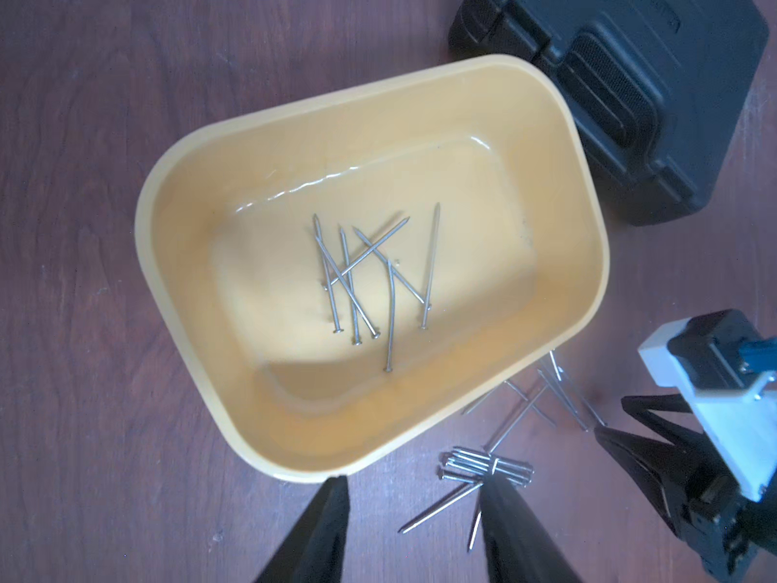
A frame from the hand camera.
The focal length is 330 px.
Query: wrist view, fingers at the black moulded case at 639,100, up or down?
Result: up
Query: Must the end effector translate rightward to align with the yellow storage box at 554,282?
Result: yes
Query: How far should the end effector advance along its axis to be level with the black moulded case at 639,100? Roughly is fine.
Result: 21 cm
Query: Give the horizontal offset in the image from the fingertips to the black moulded case at 639,100. Roughly is fine.
Result: right: 16 cm
Query: Please report the distance between the lens and the yellow storage box at 554,282. Roughly is fine.
Result: 25 cm
